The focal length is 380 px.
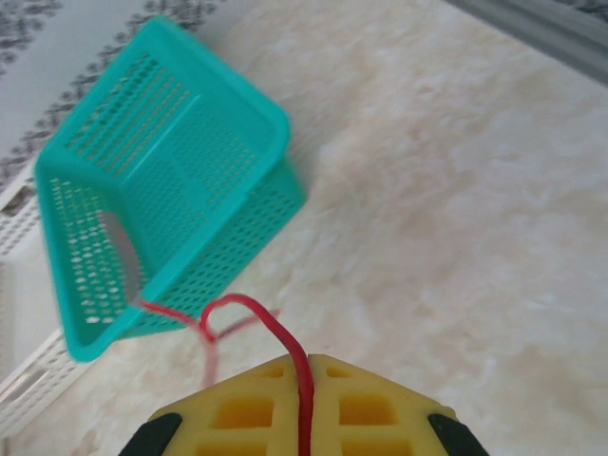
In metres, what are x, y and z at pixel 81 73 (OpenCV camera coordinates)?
(-0.317, -0.225, 0.525)

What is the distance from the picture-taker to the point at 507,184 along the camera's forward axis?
28.1cm

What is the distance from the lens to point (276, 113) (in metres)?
0.280

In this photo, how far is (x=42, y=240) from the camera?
0.614 meters

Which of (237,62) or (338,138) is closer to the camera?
(338,138)

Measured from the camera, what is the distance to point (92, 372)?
440 mm

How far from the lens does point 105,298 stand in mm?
363

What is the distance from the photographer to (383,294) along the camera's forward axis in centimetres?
29.9

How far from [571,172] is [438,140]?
4.05 inches

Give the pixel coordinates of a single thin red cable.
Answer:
[249,306]

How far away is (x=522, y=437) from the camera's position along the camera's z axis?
0.223m

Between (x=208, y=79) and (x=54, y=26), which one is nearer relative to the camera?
(x=208, y=79)

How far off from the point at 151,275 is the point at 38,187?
0.179 m

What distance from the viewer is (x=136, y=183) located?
0.531 m

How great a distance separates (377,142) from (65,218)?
14.12 inches

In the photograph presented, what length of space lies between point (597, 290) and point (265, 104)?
10.23 inches

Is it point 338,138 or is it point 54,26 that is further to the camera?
point 54,26

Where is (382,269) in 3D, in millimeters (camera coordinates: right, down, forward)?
(64, 31, 307)
